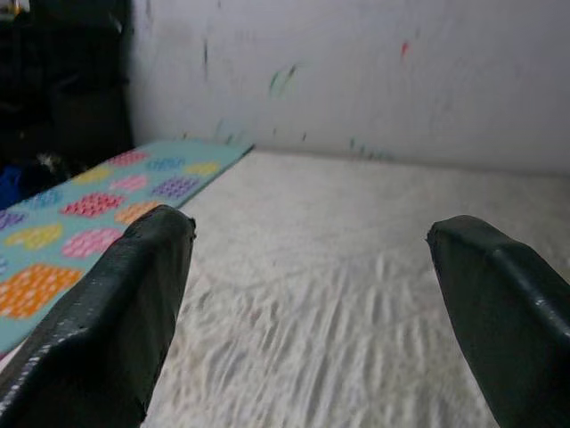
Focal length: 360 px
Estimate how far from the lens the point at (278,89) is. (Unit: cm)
129.6 cm

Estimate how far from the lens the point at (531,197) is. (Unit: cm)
99.8 cm

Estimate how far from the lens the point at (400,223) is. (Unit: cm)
87.4 cm

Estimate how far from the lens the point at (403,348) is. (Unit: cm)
53.9 cm

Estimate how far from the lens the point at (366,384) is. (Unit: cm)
48.2 cm

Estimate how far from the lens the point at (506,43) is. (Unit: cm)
103.6 cm

